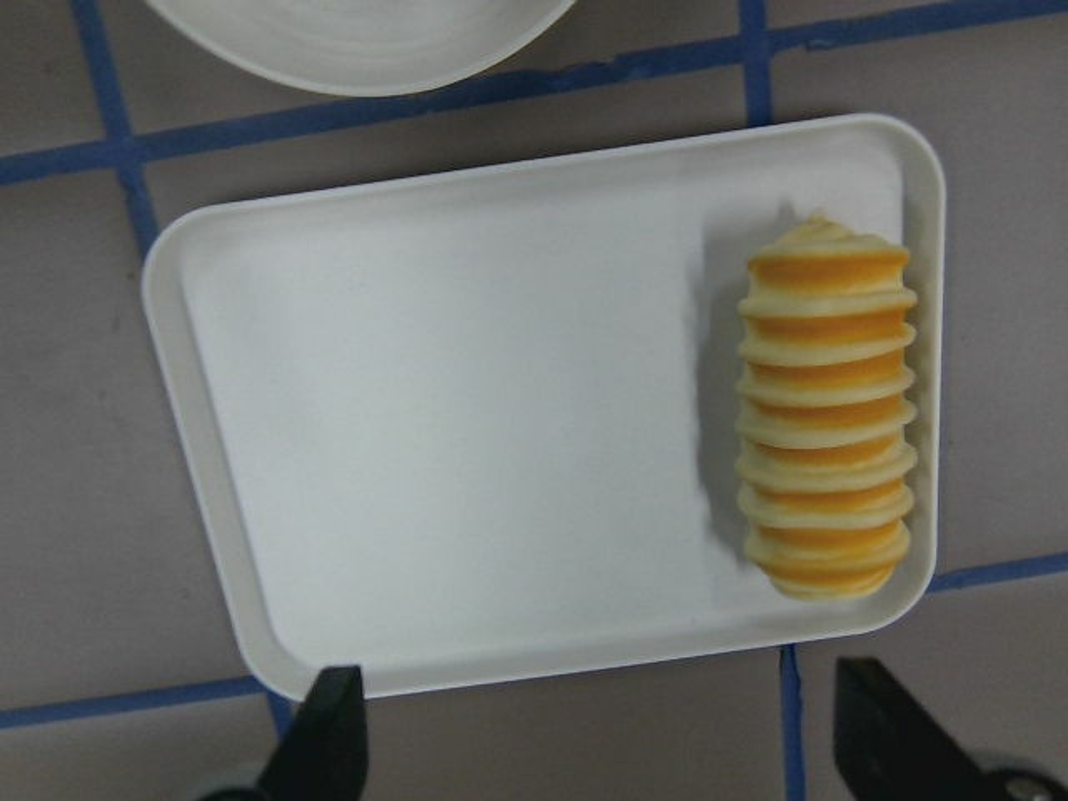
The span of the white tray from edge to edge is 12.3 inches.
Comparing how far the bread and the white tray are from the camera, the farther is the white tray.
